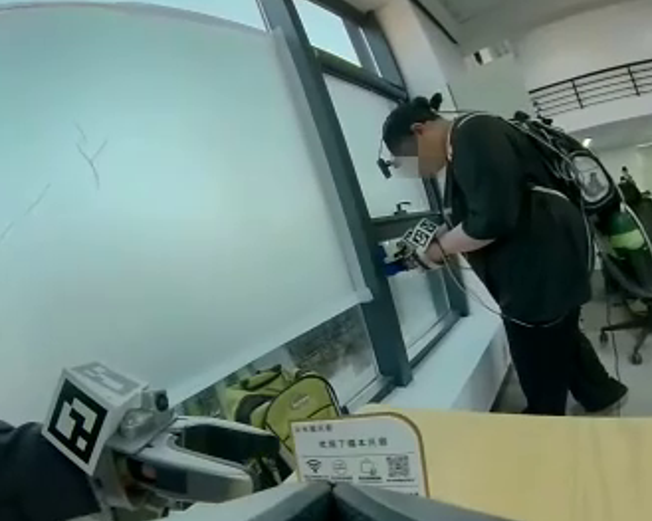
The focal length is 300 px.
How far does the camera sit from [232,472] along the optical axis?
178mm

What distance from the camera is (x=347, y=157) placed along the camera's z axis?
121.2cm

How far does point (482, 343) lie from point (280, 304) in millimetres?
1022

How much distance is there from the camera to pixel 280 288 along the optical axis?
948mm

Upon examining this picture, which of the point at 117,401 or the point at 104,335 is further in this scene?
the point at 104,335

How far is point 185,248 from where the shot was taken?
76.4 centimetres

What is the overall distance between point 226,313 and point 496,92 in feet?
6.064

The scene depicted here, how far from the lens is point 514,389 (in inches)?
53.40

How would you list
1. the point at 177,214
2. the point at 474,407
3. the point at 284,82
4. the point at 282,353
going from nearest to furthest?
the point at 177,214 < the point at 282,353 < the point at 474,407 < the point at 284,82

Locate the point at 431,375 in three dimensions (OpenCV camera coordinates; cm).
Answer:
(45.1, 47.3, 115.5)

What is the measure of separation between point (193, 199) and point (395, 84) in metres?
1.558

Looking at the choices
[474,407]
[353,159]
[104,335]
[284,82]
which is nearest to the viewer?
[104,335]

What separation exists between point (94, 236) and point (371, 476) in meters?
0.746

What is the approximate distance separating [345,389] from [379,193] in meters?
0.937

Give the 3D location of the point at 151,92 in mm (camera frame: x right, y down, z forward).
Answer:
(-496, -513, 799)

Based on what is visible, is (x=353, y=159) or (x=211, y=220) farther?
(x=353, y=159)

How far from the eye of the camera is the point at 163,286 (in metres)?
0.698

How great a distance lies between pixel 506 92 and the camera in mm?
1530

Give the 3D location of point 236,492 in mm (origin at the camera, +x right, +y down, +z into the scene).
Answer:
(-69, 165, 171)

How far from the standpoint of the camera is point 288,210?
105.5 cm

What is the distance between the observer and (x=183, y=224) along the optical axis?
2.548 ft

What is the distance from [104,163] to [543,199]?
1.239 m

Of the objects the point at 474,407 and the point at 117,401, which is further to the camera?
the point at 474,407
